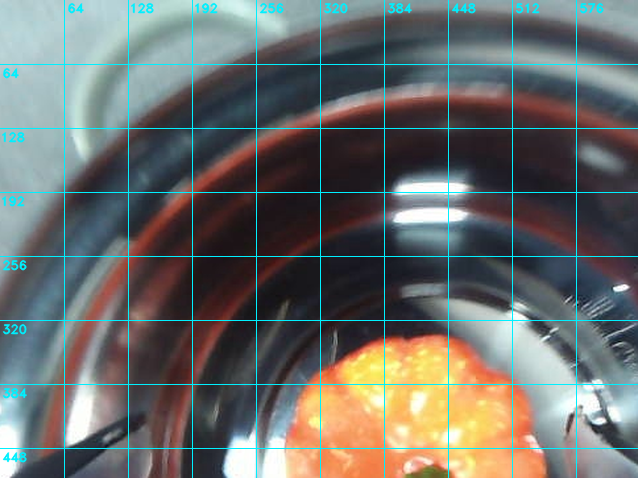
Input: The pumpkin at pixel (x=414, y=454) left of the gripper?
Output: No
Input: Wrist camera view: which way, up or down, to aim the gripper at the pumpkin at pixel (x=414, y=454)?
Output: Down
